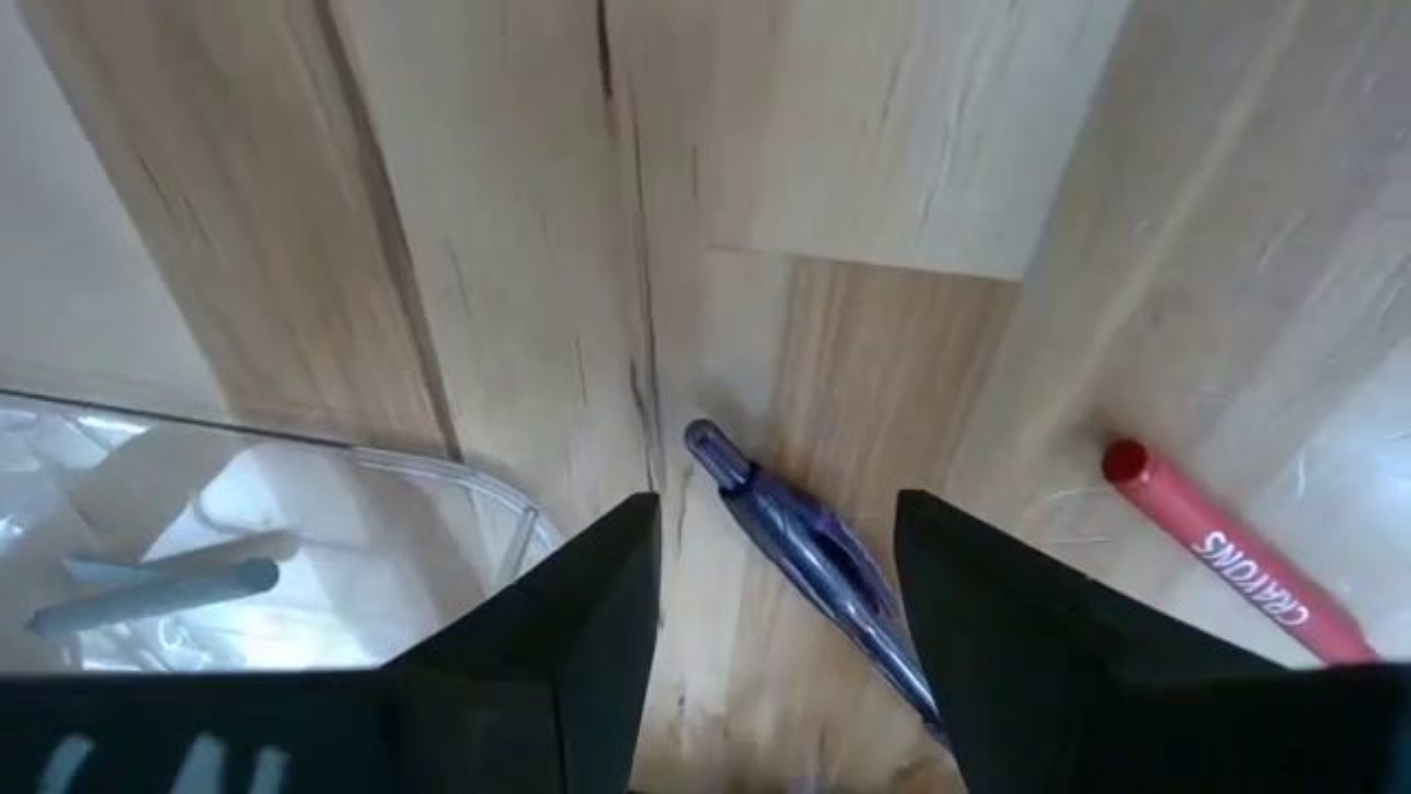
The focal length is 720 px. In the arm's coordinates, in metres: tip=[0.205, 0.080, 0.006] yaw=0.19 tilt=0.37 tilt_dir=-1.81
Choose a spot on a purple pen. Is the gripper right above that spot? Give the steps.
Purple pen: at (814, 559)
Going straight down, the gripper lands at: (796, 437)
Gap right in the image ~ 0.005 m
Gap up in the image ~ -0.021 m
Image right, in the arm's axes = (cos(yaw), sin(yaw)) = (cos(0.19), sin(0.19)) = (0.982, 0.189)
Image up, in the arm's axes = (-sin(yaw), cos(yaw)) = (-0.189, 0.982)
Move = gap right * image right + gap up * image up = 0.005 * (0.982, 0.189) + (-0.021) * (-0.189, 0.982) = (0.009, -0.020) m
Target = tip + move = (0.205, 0.080) + (0.009, -0.020) = (0.214, 0.060) m
Length of the move = sqrt(0.009**2 + (-0.020)**2) = 0.022 m
Lined up (within 0.02 m)? 0.022 >= 0.02, so no
